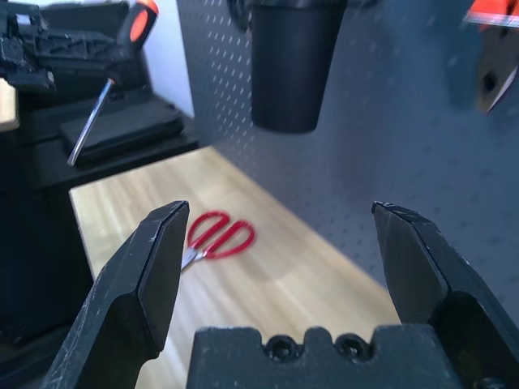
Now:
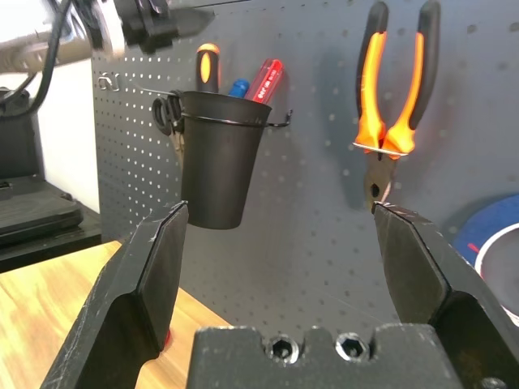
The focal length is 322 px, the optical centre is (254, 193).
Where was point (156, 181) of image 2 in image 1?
[239, 84]
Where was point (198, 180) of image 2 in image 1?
[267, 80]
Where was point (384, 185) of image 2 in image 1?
[507, 73]
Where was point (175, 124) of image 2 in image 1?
[250, 17]
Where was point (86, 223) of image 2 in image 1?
[187, 130]
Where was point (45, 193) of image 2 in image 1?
[153, 103]
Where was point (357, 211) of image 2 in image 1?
[464, 112]
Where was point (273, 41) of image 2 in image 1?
out of view
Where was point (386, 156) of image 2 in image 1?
[513, 31]
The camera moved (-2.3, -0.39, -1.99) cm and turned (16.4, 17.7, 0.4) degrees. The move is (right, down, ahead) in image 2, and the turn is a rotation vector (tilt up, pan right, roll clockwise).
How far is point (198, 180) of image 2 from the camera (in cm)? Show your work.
Match in image 1: (267, 80)
Lens distortion: small
Corrected for the turn = (267, 80) rotated by (-16.4, -17.7, -0.4) degrees = (166, 175)
Parallax in x = 166 − 198 = -32 px
Pixels from centre = 166 − 254 = -88 px
Depth = (focal length × move right − pixels from centre × move ahead) ÷ parallax = (322 × (-2.3) − (-88) × (-1.99)) ÷ (-32) = (-740.6 − 175.12) ÷ (-32) = -915.72 ÷ (-32) = 28.6 cm
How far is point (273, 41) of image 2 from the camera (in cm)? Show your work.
Match in image 1: out of view, so can't triangulate
Estimated depth ≈ 33.9 cm
